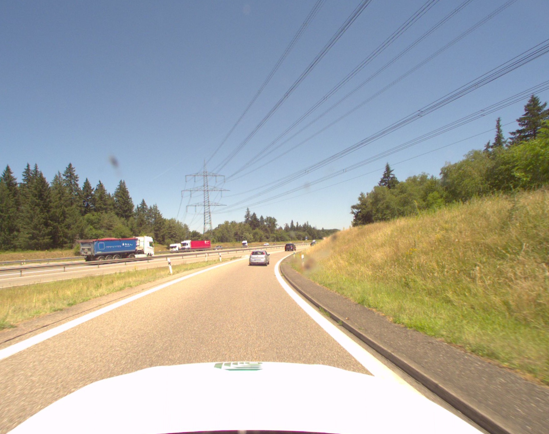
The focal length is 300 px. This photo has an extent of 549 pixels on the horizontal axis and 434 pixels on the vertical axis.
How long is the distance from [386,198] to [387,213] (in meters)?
5.02

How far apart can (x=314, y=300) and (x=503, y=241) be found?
5749 mm

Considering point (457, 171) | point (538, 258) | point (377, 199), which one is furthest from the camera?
point (377, 199)

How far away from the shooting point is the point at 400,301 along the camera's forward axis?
7.23 metres

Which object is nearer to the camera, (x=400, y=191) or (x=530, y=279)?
(x=530, y=279)

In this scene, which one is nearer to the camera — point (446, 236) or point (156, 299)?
point (156, 299)

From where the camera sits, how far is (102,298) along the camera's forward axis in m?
8.91

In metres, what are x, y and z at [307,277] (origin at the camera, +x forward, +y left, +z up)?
(15.30, -1.59, -3.08)

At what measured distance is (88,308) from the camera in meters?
7.13

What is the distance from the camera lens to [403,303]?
7.15 m

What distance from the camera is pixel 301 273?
17510 millimetres

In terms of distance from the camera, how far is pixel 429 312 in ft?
21.1

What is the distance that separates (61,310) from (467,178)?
2539 inches

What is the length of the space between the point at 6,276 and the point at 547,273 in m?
36.0

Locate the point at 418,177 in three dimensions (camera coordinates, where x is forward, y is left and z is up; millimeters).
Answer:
(75897, -32433, 8462)

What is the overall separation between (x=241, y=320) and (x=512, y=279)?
20.0 feet

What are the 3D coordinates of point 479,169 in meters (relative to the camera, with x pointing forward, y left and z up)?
(55.76, -33.23, 7.39)

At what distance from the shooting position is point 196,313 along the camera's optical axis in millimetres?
6990

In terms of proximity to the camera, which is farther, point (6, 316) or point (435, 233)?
point (435, 233)

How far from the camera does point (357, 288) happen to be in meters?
9.69

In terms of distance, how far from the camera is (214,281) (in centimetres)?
1458

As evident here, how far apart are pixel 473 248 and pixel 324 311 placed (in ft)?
19.4

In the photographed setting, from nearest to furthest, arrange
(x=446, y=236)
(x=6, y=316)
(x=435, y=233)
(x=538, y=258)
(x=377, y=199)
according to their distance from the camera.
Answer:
(x=6, y=316) < (x=538, y=258) < (x=446, y=236) < (x=435, y=233) < (x=377, y=199)
